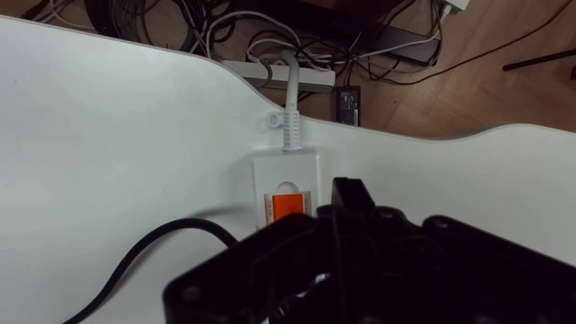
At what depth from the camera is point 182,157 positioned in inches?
10.42

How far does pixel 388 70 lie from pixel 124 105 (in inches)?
34.76

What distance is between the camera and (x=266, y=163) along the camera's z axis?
0.747 ft

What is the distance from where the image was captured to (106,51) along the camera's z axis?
0.806 ft

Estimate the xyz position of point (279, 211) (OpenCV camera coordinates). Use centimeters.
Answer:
(-0.7, 3.4, 23.7)

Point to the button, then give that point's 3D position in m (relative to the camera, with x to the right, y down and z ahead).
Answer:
[288,205], at (-0.001, 0.030, 0.236)

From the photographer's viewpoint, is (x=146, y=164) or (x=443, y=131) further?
(x=443, y=131)

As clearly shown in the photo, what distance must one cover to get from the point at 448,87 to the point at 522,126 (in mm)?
820

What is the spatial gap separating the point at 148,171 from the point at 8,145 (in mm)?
106

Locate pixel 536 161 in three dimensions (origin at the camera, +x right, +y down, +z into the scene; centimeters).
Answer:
(21.2, -0.2, 28.4)

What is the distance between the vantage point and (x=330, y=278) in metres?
0.10

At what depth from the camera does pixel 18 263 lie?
27.5 cm

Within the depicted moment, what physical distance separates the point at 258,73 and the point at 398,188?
2.303 ft

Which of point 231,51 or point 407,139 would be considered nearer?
point 407,139

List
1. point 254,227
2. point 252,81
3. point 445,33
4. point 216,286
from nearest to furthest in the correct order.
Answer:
1. point 216,286
2. point 254,227
3. point 252,81
4. point 445,33

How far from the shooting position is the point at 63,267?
10.94 inches

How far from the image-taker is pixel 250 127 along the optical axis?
26.2cm

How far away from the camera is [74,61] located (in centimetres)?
24.6
